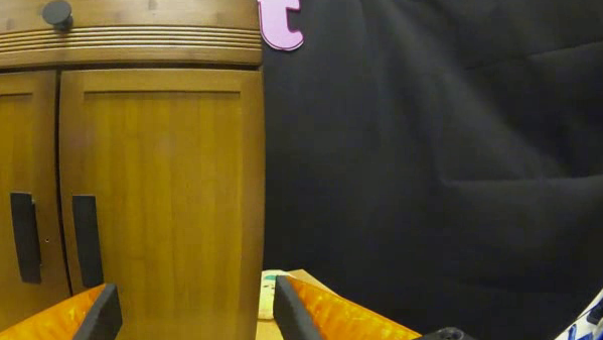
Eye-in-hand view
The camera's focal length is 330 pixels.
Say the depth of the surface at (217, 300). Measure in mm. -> around 447 millimeters
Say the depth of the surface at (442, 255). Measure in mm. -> around 990 millimeters
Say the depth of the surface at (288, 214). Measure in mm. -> around 1192 millimeters
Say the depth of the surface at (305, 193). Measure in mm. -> around 1205 millimeters
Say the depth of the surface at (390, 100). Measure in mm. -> around 1225 millimeters
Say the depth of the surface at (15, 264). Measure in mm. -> around 306 millimeters
